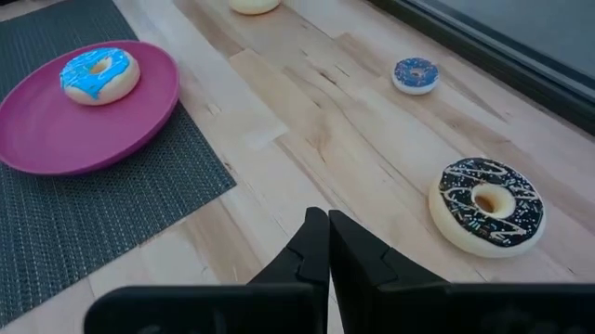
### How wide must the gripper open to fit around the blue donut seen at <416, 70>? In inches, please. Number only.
1.8

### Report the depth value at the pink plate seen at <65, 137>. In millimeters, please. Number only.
319

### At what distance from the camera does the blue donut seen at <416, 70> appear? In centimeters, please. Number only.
33.2

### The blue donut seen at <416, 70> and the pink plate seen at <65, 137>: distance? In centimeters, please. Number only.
38.5

